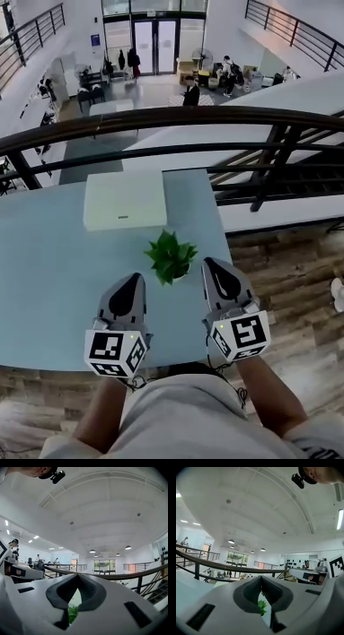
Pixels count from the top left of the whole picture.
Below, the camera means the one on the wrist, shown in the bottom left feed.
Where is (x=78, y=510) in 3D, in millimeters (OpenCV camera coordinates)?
(-223, -2008, 2020)

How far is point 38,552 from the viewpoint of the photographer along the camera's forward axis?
16.517ft

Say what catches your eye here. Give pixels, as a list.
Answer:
- white ceiling (109,506)

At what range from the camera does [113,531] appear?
11.377 ft

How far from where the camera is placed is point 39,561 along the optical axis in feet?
6.758

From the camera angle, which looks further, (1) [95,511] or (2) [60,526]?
(2) [60,526]

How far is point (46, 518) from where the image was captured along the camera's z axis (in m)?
1.665

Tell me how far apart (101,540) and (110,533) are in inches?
47.60

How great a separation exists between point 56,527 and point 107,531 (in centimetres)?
360.9

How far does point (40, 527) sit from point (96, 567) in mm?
7224

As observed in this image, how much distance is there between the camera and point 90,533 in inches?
156.16

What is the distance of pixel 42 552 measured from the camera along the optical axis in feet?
17.914

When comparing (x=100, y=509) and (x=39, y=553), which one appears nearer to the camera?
(x=100, y=509)

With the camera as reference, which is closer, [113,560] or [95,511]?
[95,511]

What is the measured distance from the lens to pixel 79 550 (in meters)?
5.383

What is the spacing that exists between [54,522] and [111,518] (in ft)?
10.657

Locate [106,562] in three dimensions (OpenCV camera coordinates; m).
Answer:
(3.114, 1.625, 6.650)

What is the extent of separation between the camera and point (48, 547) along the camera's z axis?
5.753 meters
